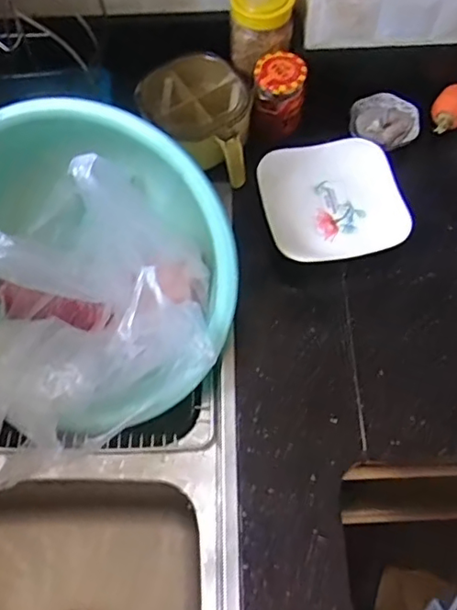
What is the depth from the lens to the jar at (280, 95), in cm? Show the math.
Opposite edges: (280, 51), (280, 138)
Real size across the view ≈ 11.4 cm
Size in the image = 138 - 51 = 87 px
Focal length ≈ 590 px
Distance = focal length * real size / size in the image = 590 * 11.4 / 87 = 77.3 cm
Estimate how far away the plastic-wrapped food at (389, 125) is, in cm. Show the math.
Opposite edges: (348, 124), (420, 124)
Real size across the view ≈ 9.8 cm
Size in the image = 420 - 348 = 72 px
Distance = focal length * real size / size in the image = 590 * 9.8 / 72 = 80.3 cm
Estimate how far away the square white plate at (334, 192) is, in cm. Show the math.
Opposite edges: (265, 217), (400, 190)
Real size across the view ≈ 17.6 cm
Size in the image = sqrt((400 - 265)^2 + (217 - 190)^2) = 138 px
Distance = focal length * real size / size in the image = 590 * 17.6 / 138 = 75.2 cm
